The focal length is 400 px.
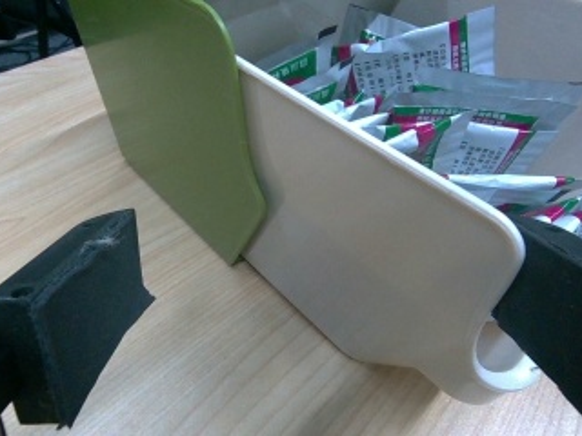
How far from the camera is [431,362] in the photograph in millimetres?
114

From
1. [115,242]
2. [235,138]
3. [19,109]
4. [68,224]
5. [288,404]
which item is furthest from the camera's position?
[19,109]

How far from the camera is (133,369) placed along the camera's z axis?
0.168 meters

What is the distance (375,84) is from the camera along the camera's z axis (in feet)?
0.616

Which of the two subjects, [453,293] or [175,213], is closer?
[453,293]

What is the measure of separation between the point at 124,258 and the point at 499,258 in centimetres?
7.5

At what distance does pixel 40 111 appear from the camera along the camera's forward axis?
29.8 cm

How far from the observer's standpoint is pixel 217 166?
0.152 metres

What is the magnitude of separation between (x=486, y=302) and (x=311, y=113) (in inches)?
2.25

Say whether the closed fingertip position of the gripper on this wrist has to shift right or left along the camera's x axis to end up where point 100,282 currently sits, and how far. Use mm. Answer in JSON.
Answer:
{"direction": "left", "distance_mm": 42}

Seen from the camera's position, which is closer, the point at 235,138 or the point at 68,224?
the point at 235,138

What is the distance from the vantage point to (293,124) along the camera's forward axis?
0.332 ft

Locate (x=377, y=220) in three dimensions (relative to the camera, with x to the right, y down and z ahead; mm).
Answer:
(21, 1, 97)

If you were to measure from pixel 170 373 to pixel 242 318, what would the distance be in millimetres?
40

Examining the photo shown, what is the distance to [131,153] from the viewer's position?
23.5 centimetres

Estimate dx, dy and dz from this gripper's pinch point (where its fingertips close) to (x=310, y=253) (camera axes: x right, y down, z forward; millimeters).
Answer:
(1, 5, 27)

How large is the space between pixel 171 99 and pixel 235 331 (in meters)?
0.106

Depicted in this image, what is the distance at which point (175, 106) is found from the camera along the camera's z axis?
6.08 inches

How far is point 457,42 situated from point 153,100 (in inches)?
5.35

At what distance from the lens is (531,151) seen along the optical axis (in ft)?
0.534

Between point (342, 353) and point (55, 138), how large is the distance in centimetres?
24.5

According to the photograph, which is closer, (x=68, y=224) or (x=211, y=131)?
(x=211, y=131)

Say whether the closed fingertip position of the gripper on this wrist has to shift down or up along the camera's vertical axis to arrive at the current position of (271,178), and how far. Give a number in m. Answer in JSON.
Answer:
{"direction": "up", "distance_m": 0.021}

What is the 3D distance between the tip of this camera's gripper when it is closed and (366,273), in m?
0.018

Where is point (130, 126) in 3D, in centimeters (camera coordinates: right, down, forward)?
(-8.8, -5.0, 21.3)

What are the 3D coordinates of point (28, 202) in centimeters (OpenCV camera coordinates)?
(-16.0, -0.9, 23.3)

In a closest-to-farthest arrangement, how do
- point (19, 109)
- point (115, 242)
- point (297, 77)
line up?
1. point (115, 242)
2. point (297, 77)
3. point (19, 109)
